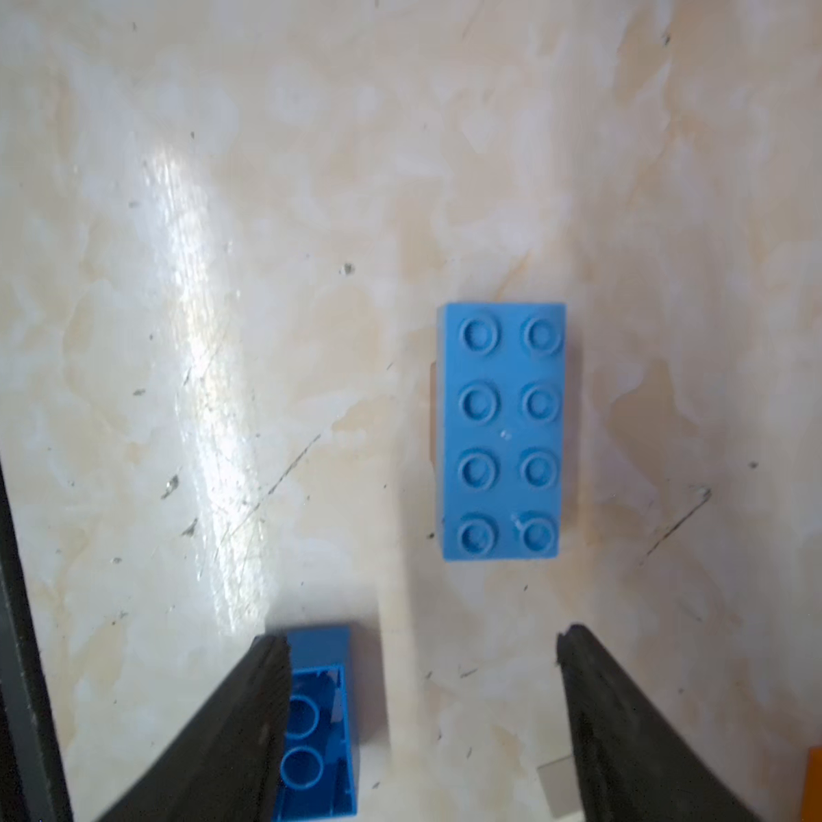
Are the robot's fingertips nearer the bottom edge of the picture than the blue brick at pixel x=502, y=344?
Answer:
Yes.
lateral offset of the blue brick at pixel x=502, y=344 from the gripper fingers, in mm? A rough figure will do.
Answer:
Estimate: 18 mm to the right.
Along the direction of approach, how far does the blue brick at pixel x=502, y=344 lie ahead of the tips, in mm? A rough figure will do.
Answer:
Around 49 mm to go.
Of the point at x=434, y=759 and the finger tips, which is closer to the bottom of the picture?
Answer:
The point at x=434, y=759 is nearer the bottom of the picture than the finger tips.
